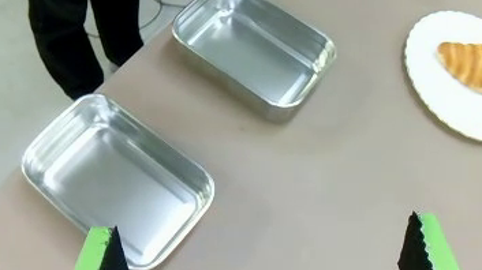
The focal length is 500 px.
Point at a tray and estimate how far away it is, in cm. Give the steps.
Position in the image: (98, 164)
Opposite edges: (79, 227), (153, 132)
Apparent size = √((153 - 79)² + (227 - 132)²) = 120 px
Physical size ≈ 13.0 cm
Depth = focal length × physical size / apparent size = 500 × 13.0 / 120 = 54.2 cm
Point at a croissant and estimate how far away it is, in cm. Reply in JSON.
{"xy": [475, 64], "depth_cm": 63.8}
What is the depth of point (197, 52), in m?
0.572
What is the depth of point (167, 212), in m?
0.529
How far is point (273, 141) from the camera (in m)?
0.590
